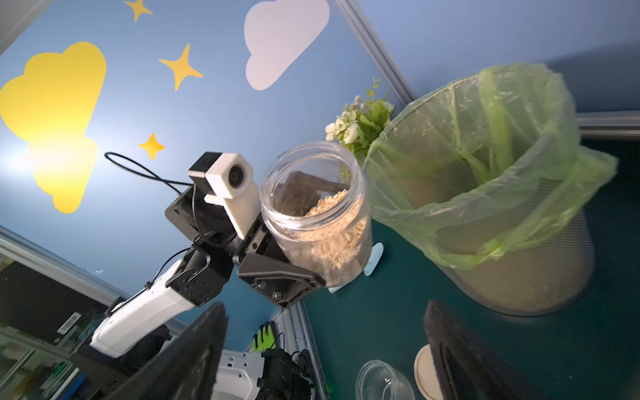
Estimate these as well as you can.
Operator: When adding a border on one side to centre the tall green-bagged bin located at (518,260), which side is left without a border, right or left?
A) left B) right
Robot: A)
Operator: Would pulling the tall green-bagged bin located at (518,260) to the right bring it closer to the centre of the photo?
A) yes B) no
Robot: B)
